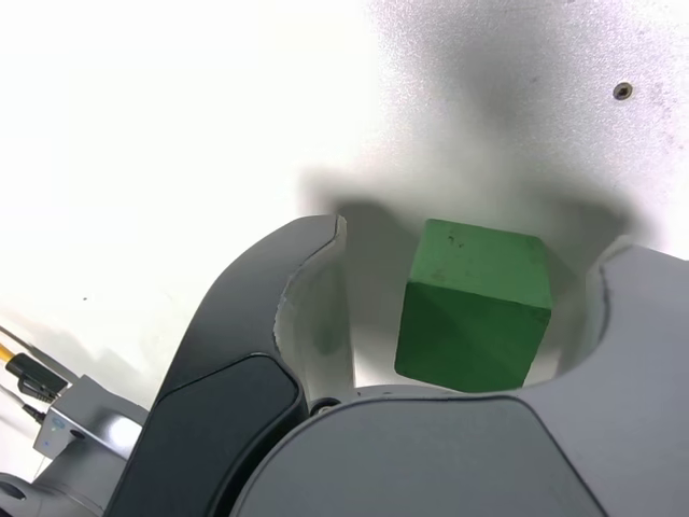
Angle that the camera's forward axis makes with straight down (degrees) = 37
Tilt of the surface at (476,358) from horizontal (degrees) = 3
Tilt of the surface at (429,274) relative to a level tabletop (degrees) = 88
